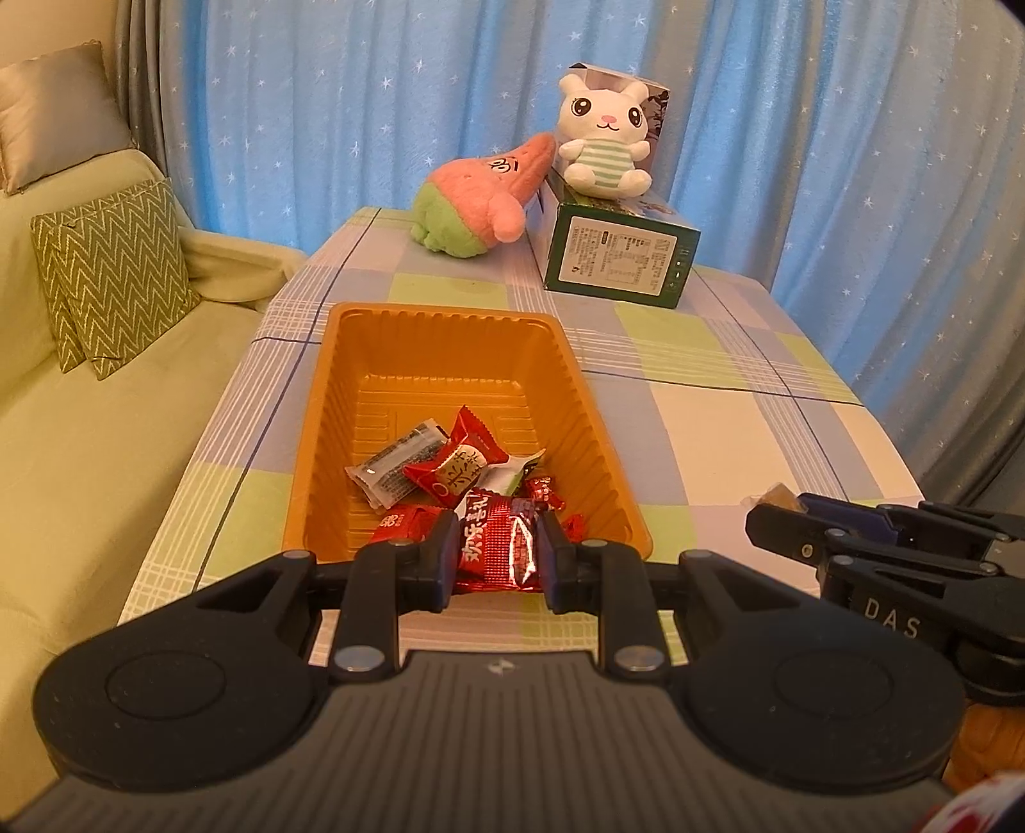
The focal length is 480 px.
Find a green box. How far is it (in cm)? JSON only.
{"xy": [621, 250], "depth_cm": 60.6}
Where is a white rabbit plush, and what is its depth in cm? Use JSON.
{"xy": [603, 122], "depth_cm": 53.6}
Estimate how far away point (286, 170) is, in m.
1.04
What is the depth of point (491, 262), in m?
0.68
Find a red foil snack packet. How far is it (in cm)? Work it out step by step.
Location: (471, 449)
Opposite edges: (428, 491), (488, 430)
Span in pixels = sqrt((488 - 428)^2 + (491 - 430)^2) = 86 px
Physical span: about 6.2 cm
Distance from the camera = focal length * physical span / span in pixels = 480 * 6.2 / 86 = 34.6 cm
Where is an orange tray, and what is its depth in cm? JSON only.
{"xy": [393, 366], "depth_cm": 44.7}
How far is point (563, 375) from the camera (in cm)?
40.6
